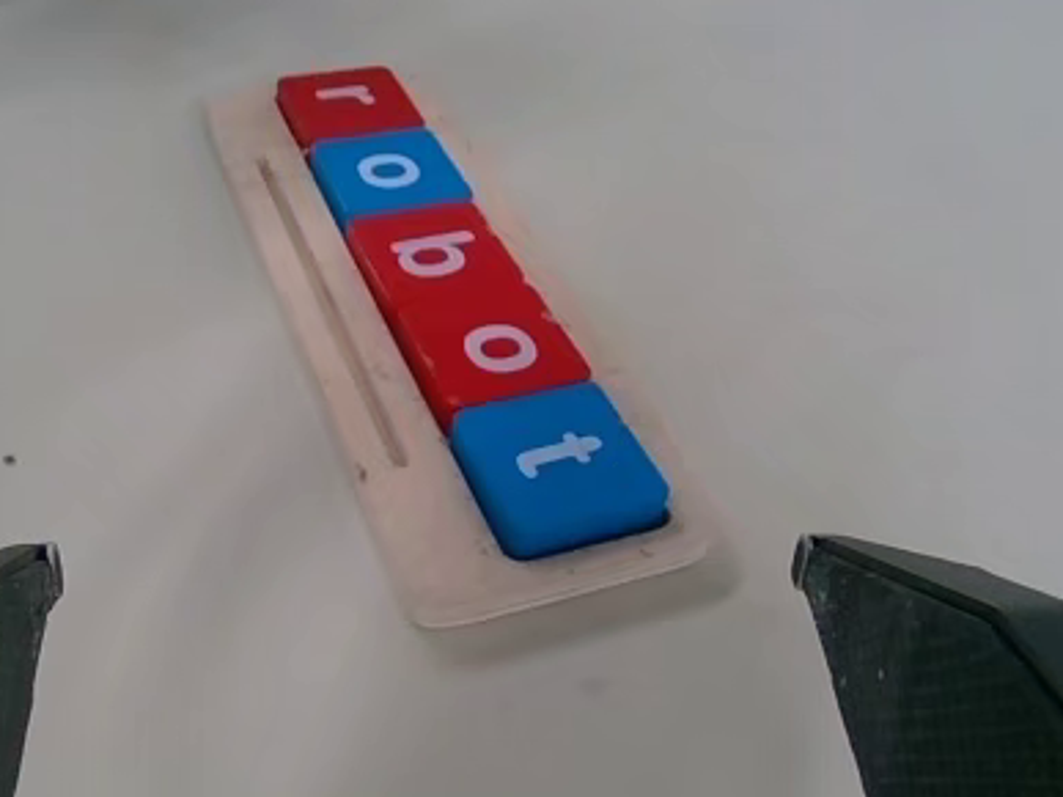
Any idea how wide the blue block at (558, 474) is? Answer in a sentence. The real width of the blue block at (558, 474) is roughly 0.033 m.
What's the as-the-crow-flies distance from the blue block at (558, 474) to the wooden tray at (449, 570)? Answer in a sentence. Measured point to point, the blue block at (558, 474) and the wooden tray at (449, 570) are 0.027 m apart.
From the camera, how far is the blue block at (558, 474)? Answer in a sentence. The z-distance from the camera to the blue block at (558, 474) is 0.196 m.
